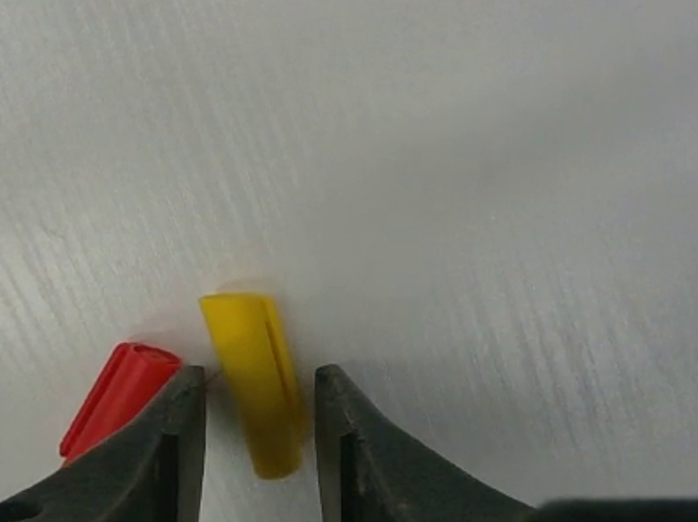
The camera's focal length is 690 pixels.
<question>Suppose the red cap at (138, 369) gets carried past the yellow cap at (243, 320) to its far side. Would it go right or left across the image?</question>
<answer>right</answer>
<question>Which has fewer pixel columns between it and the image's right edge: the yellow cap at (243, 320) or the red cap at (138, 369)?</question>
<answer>the yellow cap</answer>
